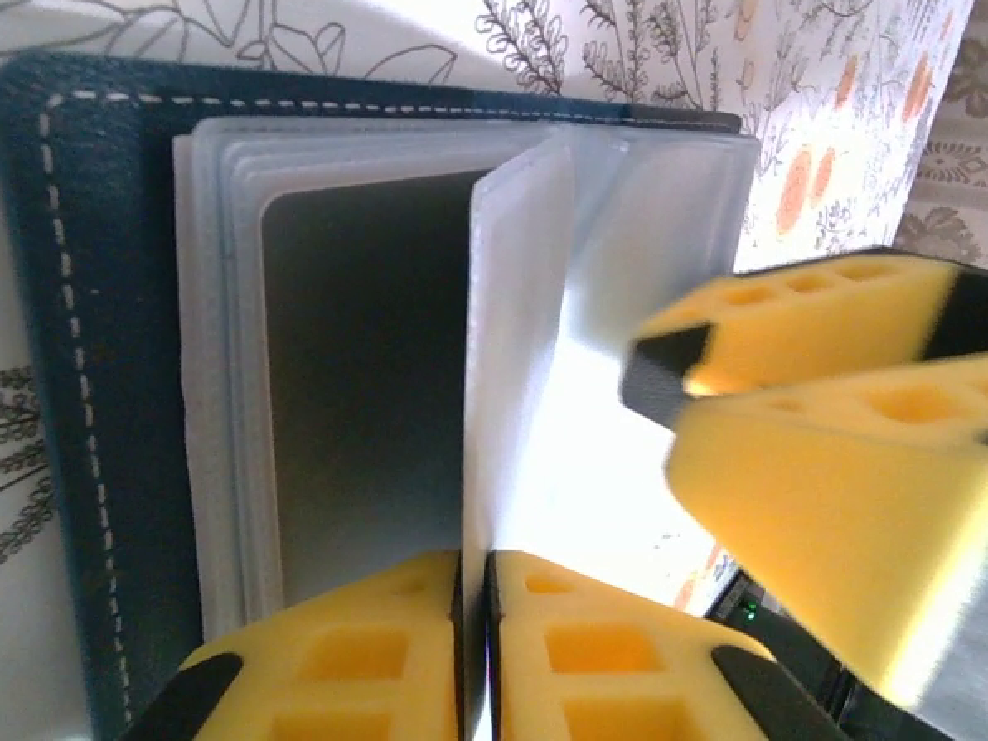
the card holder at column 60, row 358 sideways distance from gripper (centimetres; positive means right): -4.1
